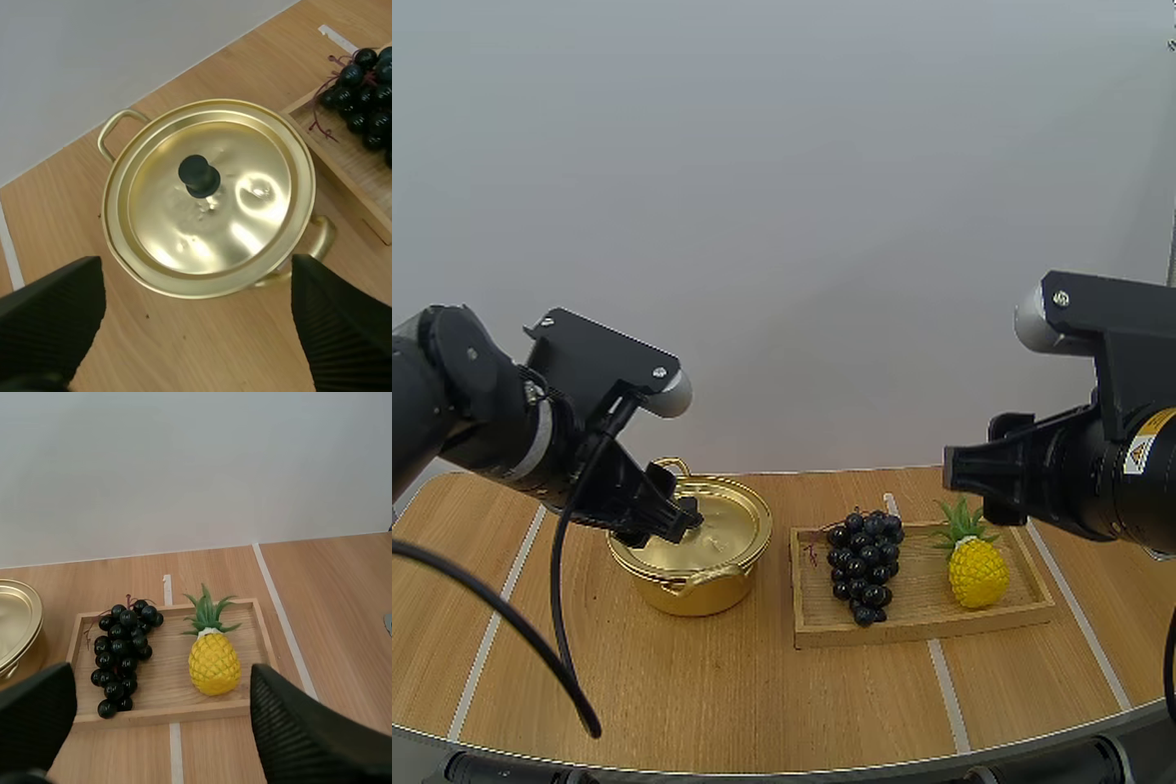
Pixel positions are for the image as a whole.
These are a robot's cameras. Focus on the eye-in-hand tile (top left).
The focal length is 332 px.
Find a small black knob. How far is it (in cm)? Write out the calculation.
Pixel: (199, 175)
Opposite edges: (182, 160), (214, 193)
Span in the image = sqrt((214 - 182)^2 + (193 - 160)^2) = 46 px
Physical span ≈ 3.4 cm
Depth = focal length * physical span / span in the image = 332 * 3.4 / 46 = 24.5 cm
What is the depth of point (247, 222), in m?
0.238
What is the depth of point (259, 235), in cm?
23.3
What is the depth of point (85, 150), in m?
0.397
